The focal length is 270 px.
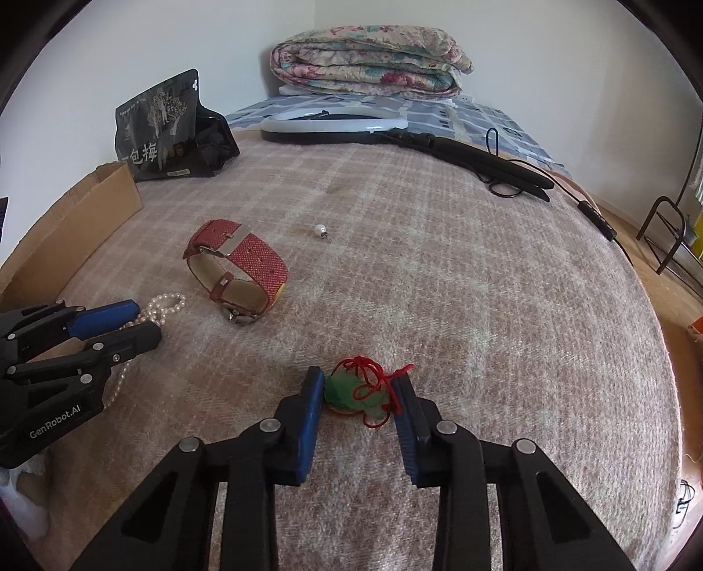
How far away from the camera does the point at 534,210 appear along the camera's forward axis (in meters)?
0.23

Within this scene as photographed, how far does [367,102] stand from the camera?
0.65 m

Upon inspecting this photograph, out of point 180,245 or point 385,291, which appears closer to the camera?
point 385,291

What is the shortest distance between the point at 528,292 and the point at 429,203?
11.7cm

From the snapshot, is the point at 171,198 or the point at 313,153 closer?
the point at 171,198

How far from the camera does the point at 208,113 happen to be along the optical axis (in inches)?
9.06

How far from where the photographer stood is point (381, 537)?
0.08 meters

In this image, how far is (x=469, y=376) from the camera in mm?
123

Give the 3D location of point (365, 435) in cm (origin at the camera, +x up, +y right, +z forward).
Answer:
(-5.5, 0.5, 10.6)

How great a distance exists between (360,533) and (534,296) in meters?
0.17

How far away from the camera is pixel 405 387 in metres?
0.10

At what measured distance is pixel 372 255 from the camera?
0.17 metres

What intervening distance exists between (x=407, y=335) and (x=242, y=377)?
0.09 m

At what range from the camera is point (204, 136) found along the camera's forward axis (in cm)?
24.3

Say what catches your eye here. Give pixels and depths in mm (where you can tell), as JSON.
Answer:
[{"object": "red cord", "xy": [364, 390]}, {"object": "folded floral quilt", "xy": [369, 59]}, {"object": "watch", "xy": [237, 272]}, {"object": "pearls", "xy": [164, 305], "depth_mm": 148}, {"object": "single loose pearl", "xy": [320, 229], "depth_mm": 187}]

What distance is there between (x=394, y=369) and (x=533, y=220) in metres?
0.22

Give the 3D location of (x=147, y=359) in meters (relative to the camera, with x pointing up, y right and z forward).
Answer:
(-0.032, -0.122, 0.124)

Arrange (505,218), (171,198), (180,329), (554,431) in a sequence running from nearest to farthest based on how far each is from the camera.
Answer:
(554,431) → (180,329) → (505,218) → (171,198)
